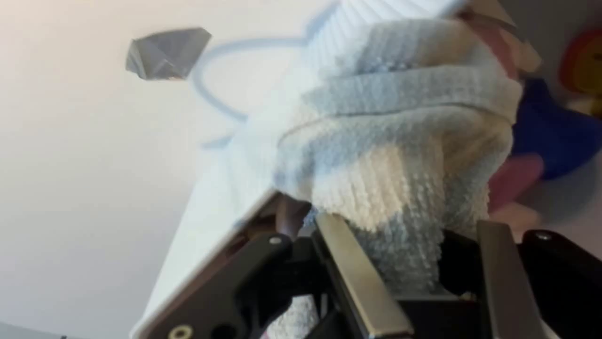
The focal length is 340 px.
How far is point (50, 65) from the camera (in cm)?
29.0
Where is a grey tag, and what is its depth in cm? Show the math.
Location: (168, 53)
Edges: (127, 55), (202, 53)
Size in the image = √((202 - 127)² + (55 - 53)²) = 75 px
Physical size ≈ 6.2 cm
Distance = focal length · physical size / size in the image = 340 · 6.2 / 75 = 28.1 cm
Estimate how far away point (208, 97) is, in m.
0.309
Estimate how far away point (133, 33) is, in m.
0.276
